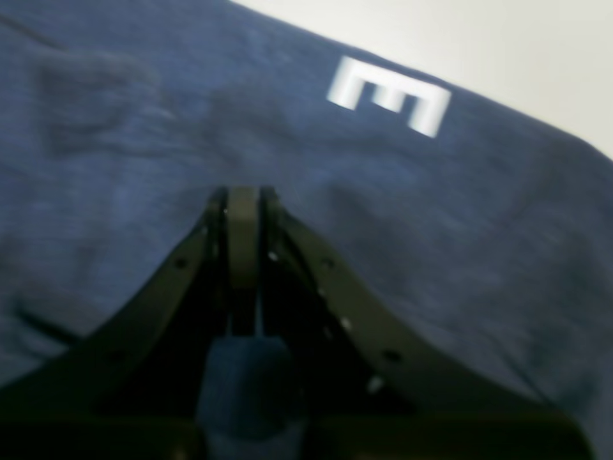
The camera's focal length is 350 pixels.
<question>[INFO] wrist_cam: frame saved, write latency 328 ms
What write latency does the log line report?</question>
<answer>The log line reports a write latency of 328 ms.</answer>
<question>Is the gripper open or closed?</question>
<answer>The gripper looks closed, or very nearly so, with its dark fingers together.</answer>
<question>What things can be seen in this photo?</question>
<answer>There is a dark blue piece of fabric with a white E-shaped mark, a pale surface beneath it, and a dark gripper.</answer>
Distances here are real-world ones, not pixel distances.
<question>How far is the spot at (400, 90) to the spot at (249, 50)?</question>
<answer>About 5.7 cm.</answer>
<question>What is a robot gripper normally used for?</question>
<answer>It is normally used for grasping, holding and moving objects.</answer>
